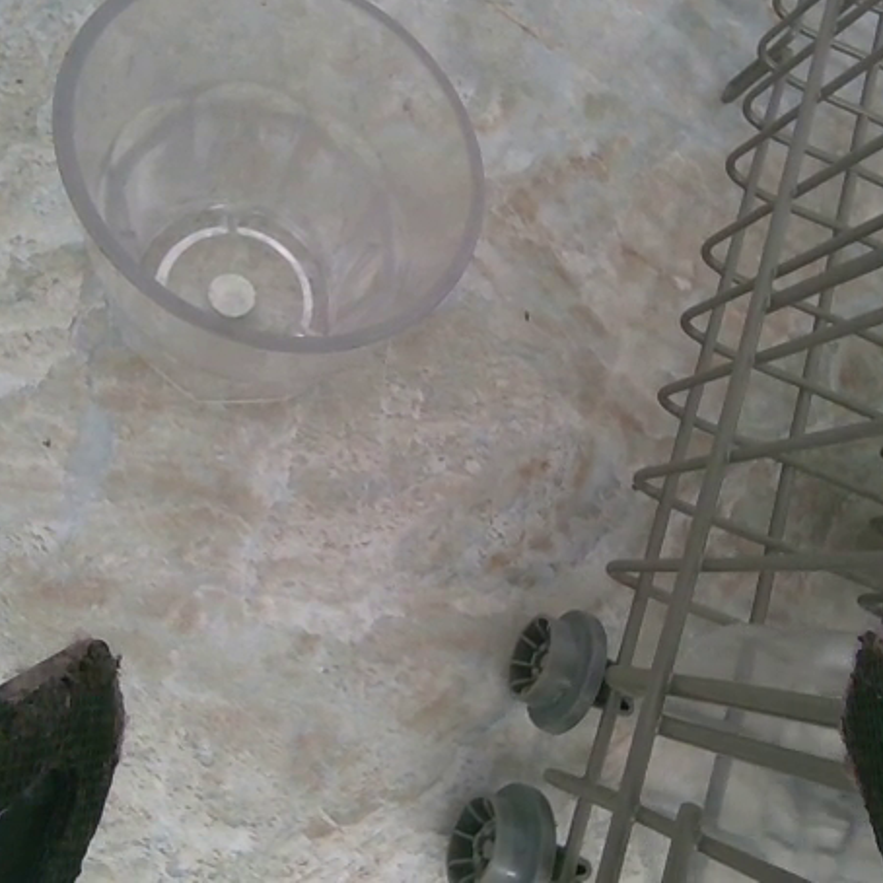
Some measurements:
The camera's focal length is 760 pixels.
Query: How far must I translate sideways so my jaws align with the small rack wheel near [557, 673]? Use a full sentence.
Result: Laterally, the small rack wheel near [557, 673] lies away from the gripper tips by 0.022 meters to the right.
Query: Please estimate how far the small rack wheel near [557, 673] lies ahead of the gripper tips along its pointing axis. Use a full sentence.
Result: The approach depth from the fingertips to the small rack wheel near [557, 673] is about 0.090 meters.
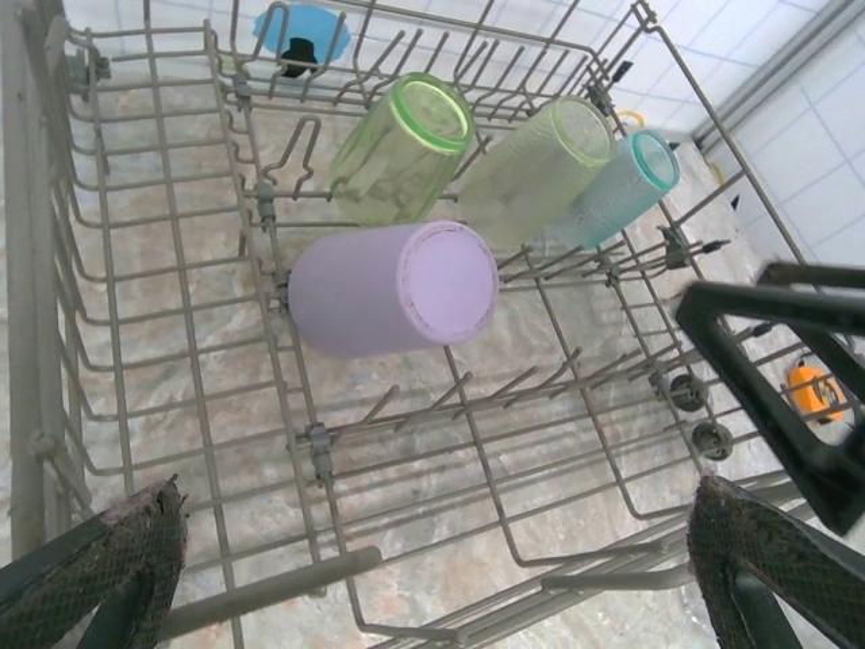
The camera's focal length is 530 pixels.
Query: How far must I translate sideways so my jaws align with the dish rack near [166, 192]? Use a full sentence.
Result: Laterally, the dish rack lies away from the gripper tips by 0.188 meters to the left.
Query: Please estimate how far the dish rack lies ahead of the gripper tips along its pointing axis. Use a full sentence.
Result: The approach depth from the fingertips to the dish rack is about 0.301 meters.
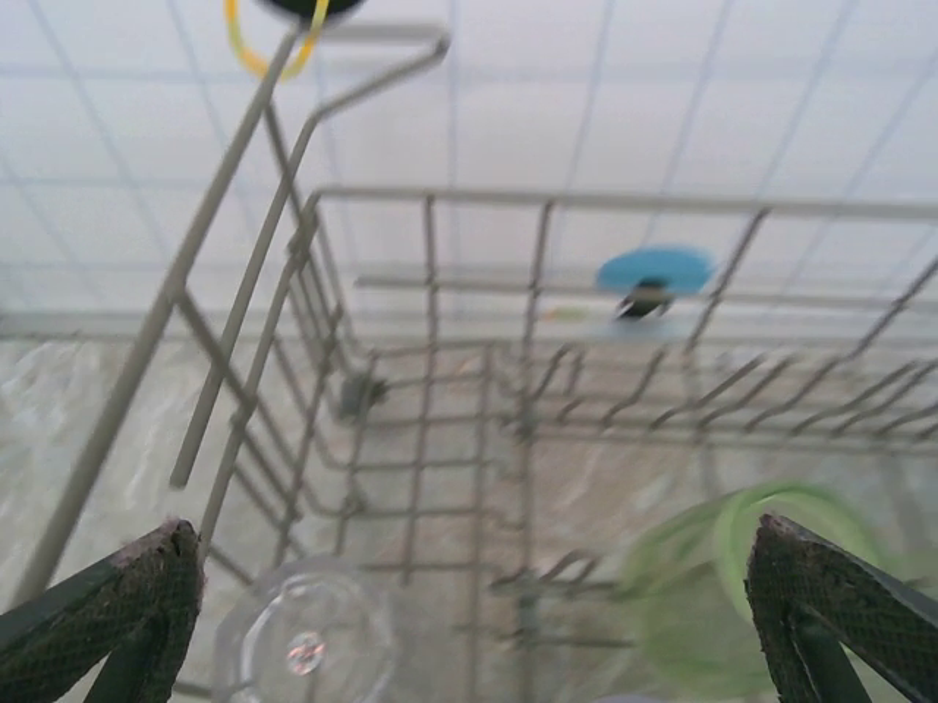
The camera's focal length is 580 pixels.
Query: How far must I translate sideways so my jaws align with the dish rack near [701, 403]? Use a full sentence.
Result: Laterally, the dish rack lies away from the gripper tips by 0.164 meters to the right.
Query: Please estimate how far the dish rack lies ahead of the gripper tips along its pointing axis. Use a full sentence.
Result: The approach depth from the fingertips to the dish rack is about 0.277 meters.
